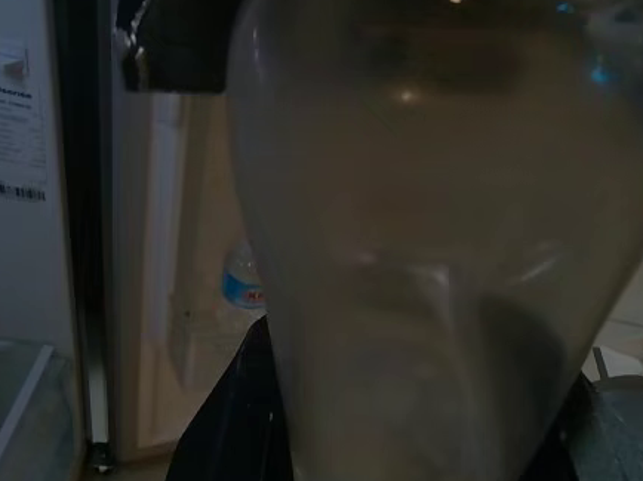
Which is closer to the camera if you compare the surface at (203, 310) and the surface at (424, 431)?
The surface at (424, 431)

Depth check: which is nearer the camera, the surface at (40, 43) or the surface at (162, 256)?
The surface at (40, 43)

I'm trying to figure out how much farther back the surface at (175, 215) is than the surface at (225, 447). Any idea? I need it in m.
0.483 m

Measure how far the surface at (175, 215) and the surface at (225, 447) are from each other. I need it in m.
0.500 m

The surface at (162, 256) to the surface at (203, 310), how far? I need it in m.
0.080 m

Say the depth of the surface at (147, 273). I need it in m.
0.590 m

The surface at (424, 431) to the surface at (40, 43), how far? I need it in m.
0.485 m

